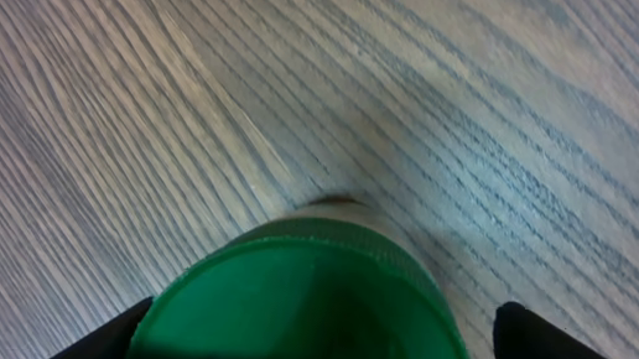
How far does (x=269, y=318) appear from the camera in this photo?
0.231 feet

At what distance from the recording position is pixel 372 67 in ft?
0.50

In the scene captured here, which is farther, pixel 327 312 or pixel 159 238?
pixel 159 238

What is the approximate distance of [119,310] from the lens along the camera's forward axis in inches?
6.55

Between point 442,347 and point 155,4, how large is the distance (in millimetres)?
165

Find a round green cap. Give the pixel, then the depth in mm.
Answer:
(304,317), 70 mm

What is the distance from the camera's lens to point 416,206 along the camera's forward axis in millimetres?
150

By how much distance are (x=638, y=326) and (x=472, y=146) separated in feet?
0.29

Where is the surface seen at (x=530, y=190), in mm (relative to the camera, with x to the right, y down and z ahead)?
(79, 4, 145)

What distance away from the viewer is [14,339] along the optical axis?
17.3 cm

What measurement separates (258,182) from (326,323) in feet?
0.32

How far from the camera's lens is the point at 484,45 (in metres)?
0.15

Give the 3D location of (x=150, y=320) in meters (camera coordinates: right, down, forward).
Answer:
(-0.030, 0.025, 0.073)

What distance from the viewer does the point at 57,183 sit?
0.17m

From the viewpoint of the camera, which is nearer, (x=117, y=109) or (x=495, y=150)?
(x=495, y=150)

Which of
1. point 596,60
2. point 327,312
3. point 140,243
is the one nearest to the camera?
point 327,312

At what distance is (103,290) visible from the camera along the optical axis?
0.17 metres

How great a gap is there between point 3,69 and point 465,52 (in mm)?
189
